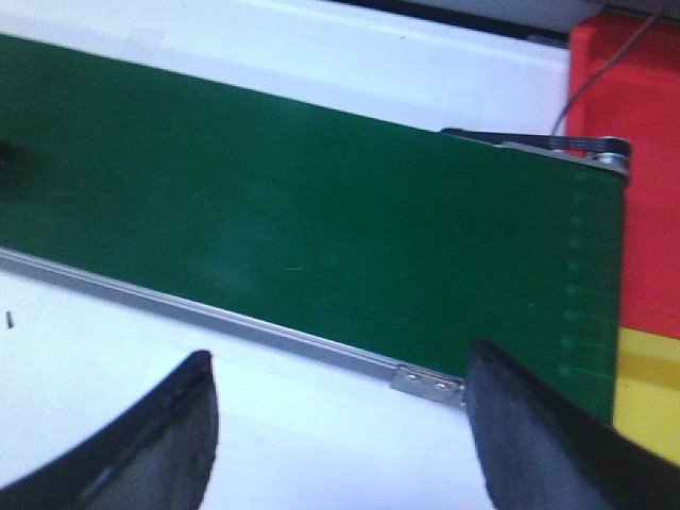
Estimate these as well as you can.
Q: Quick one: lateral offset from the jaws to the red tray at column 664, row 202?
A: 240 millimeters to the right
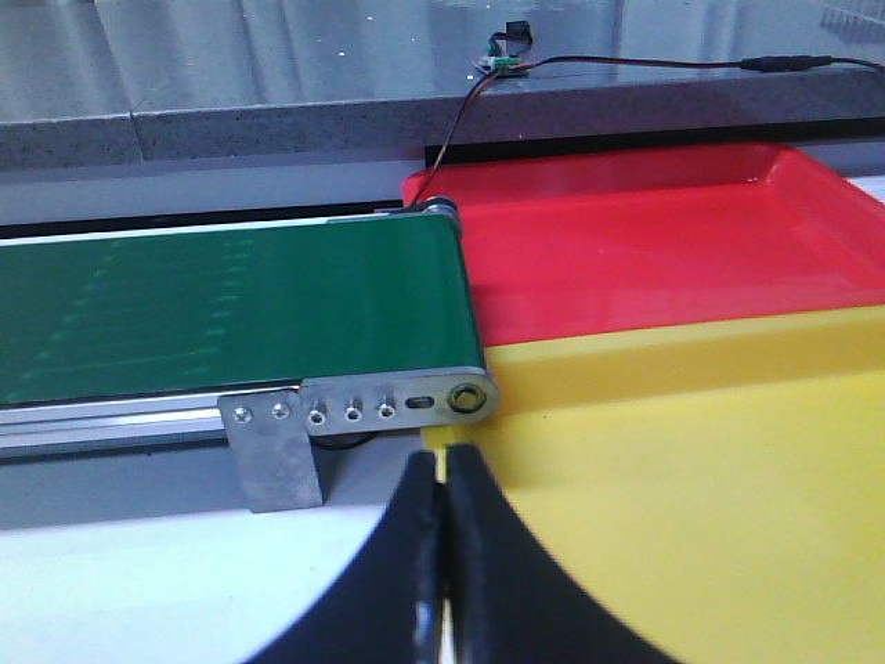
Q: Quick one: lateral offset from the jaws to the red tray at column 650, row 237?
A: 154 millimeters to the right
